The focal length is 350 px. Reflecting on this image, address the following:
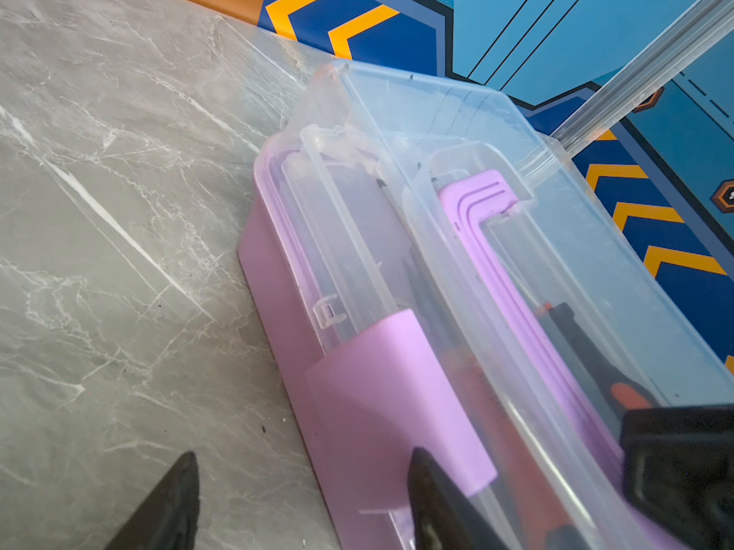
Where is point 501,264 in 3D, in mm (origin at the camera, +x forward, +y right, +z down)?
(135, 46, -4)

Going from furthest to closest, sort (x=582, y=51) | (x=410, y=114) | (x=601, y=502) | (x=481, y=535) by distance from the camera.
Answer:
(x=582, y=51) > (x=410, y=114) > (x=601, y=502) > (x=481, y=535)

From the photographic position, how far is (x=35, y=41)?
0.210 meters

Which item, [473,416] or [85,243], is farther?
[85,243]

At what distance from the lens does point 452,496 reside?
8.0cm

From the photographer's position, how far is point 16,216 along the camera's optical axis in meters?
0.156

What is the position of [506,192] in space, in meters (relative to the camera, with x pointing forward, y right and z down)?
(0.164, 0.058, -0.034)

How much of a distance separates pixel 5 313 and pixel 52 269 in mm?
28

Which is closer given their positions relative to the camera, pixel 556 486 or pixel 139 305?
pixel 556 486

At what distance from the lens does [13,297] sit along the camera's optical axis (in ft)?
0.461

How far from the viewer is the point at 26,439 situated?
0.123 metres

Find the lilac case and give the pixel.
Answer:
(283,310)

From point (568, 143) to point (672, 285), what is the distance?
281mm

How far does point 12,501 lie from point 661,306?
290 millimetres

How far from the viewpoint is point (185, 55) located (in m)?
0.285

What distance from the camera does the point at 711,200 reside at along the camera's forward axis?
58.7 centimetres

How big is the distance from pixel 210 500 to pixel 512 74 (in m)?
0.653

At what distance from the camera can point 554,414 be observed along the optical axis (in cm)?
11.0
